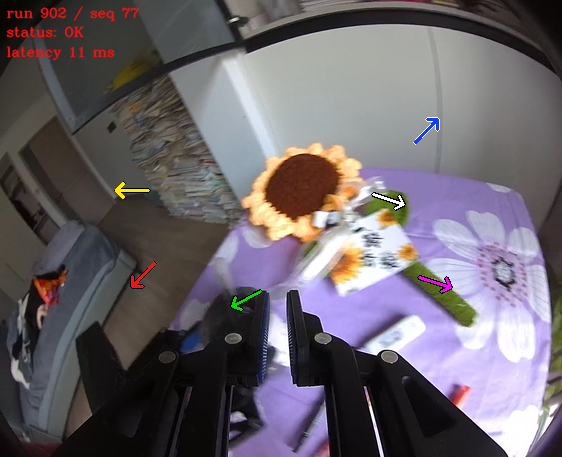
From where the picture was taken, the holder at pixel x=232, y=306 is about 18.3 cm away.
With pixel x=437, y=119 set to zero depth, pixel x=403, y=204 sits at -9.1 cm.
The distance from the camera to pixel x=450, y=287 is 20.6 cm.
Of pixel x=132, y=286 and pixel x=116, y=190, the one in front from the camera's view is pixel x=132, y=286.
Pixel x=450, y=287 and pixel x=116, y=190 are 388.6 cm apart.
